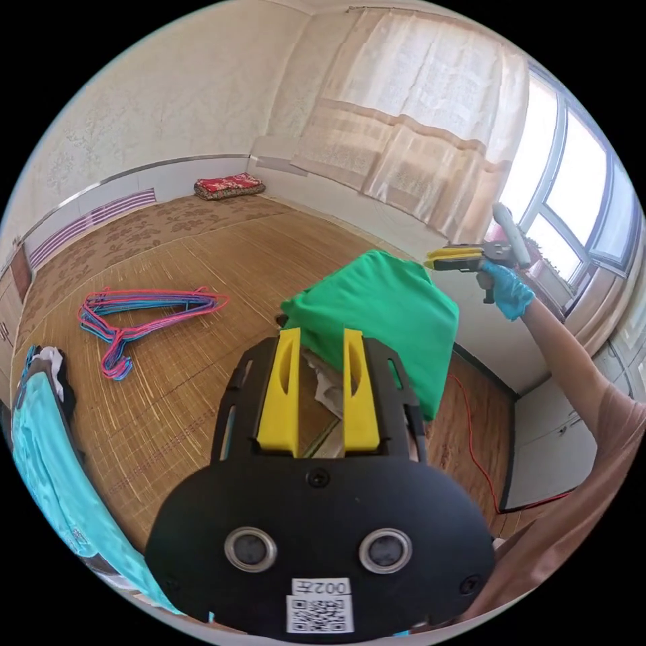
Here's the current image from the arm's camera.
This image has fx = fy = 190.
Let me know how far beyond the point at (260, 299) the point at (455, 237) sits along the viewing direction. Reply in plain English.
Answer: Approximately 37.9cm.
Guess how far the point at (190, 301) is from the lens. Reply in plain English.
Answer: About 41.4cm.
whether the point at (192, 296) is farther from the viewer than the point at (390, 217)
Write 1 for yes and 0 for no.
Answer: 0
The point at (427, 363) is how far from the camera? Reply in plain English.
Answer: I'd say 23.7cm.
